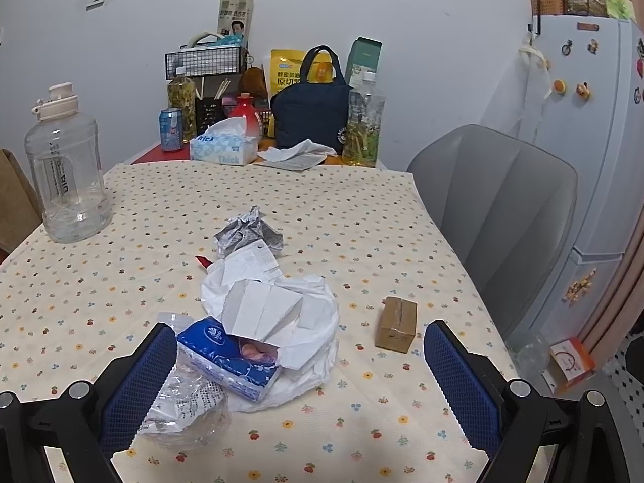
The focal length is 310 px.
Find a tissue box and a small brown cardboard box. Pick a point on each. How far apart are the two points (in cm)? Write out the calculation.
Tissue box: pixel (213, 147), depth ≈ 64.8 cm
Small brown cardboard box: pixel (398, 319), depth ≈ 26.3 cm
Gap across the image ≈ 38.8 cm
Depth gap = 64.8 - 26.3 = 38.5 cm
Distance = √(gap across the image² + depth gap²) = √(38.8² + 38.5²) = 54.7 cm
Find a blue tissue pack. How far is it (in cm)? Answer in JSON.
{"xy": [213, 353], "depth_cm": 20.1}
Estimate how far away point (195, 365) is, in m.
0.198
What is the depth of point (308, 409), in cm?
21.0
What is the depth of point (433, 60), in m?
0.947
